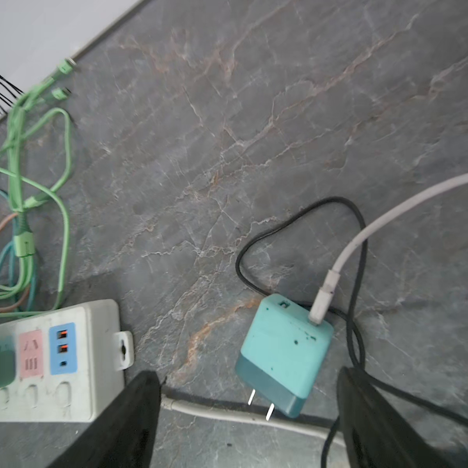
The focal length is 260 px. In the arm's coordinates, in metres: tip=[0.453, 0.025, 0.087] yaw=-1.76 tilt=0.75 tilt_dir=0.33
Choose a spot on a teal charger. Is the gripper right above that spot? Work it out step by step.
Teal charger: at (285, 345)
Spot straight below the gripper: (281, 350)
Offset right in the image ≈ 0.003 m
Offset up in the image ≈ 0.003 m
Image right, in the arm's axes = (cos(yaw), sin(yaw)) = (cos(-1.76), sin(-1.76)) = (-0.188, -0.982)
Image up, in the arm's axes = (-sin(yaw), cos(yaw)) = (0.982, -0.188)
Move = offset right · image right + offset up · image up = 0.003 · (-0.188, -0.982) + 0.003 · (0.982, -0.188) = (0.002, -0.004) m
Target = tip + move = (0.453, 0.025) + (0.002, -0.004) = (0.455, 0.021) m
Distance to move = √(0.002² + (-0.004)²) = 0.004 m
Lined up (within 0.02 m)? 0.004 < 0.02, so yes
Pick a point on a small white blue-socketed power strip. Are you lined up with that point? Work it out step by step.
Small white blue-socketed power strip: at (72, 346)
Spot straight below the gripper: (281, 350)
Offset right in the image ≈ -0.166 m
Offset up in the image ≈ -0.014 m
Image right, in the arm's axes = (cos(yaw), sin(yaw)) = (cos(-1.76), sin(-1.76)) = (-0.188, -0.982)
Image up, in the arm's axes = (-sin(yaw), cos(yaw)) = (0.982, -0.188)
Move = offset right · image right + offset up · image up = -0.166 · (-0.188, -0.982) + (-0.014) · (0.982, -0.188) = (0.017, 0.166) m
Target = tip + move = (0.453, 0.025) + (0.017, 0.166) = (0.470, 0.191) m
Distance to move = √(0.017² + 0.166²) = 0.167 m
Lined up (within 0.02 m)? 0.167 ≥ 0.02, so no
